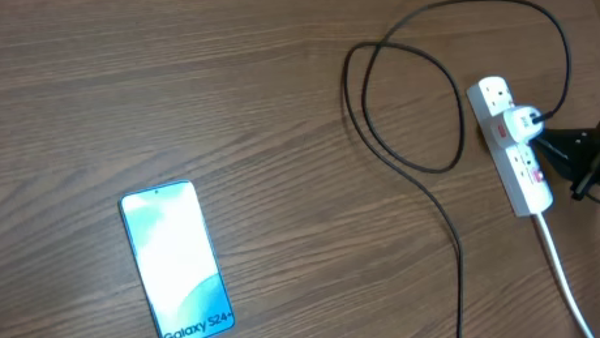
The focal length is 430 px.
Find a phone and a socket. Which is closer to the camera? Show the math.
Phone: pixel (170, 239), depth ~ 42.0 cm
Socket: pixel (491, 99), depth ~ 60.3 cm
Compare the depths: 42.0 < 60.3
Answer: phone
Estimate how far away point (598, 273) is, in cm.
66.0
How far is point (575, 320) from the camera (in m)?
0.621
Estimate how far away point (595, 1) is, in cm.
80.6
